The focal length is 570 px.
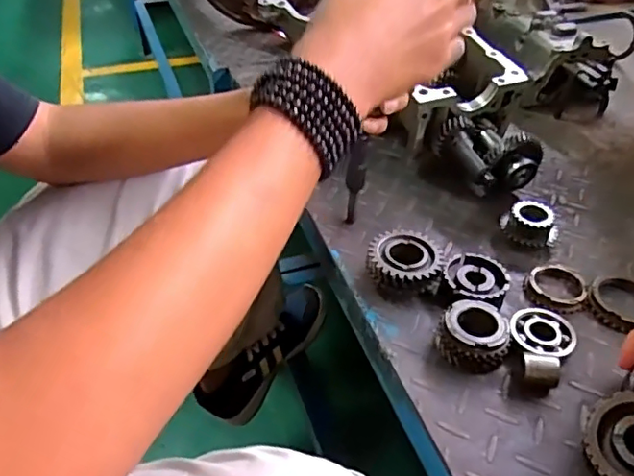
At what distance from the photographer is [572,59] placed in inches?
30.31

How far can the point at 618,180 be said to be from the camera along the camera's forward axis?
0.666 m

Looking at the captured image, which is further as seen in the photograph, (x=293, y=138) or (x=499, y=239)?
(x=499, y=239)

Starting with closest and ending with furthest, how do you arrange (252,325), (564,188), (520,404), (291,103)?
(291,103)
(520,404)
(564,188)
(252,325)

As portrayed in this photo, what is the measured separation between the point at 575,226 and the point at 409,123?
21.1cm

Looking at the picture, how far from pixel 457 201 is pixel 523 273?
0.410ft

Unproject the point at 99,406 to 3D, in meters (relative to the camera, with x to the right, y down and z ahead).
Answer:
(-0.091, 0.070, 0.237)

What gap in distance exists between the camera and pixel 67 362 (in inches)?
9.10

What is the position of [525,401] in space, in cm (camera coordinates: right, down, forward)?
(15.6, 12.3, 42.6)

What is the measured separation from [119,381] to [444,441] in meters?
0.244

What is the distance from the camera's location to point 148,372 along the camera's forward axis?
9.90 inches

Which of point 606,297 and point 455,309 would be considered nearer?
point 455,309

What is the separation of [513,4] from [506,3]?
10 millimetres

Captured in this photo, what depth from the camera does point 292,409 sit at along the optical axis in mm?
1180

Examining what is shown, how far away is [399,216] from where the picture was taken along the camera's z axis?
0.602 metres

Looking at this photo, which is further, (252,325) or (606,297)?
(252,325)

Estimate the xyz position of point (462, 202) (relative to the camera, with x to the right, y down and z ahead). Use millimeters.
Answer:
(160, -38, 624)

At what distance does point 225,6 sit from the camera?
0.990 meters

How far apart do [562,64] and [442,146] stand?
10.95 inches

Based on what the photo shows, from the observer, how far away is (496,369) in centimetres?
44.8

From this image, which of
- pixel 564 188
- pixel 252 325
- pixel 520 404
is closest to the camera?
pixel 520 404

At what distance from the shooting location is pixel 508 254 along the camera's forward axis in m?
0.552
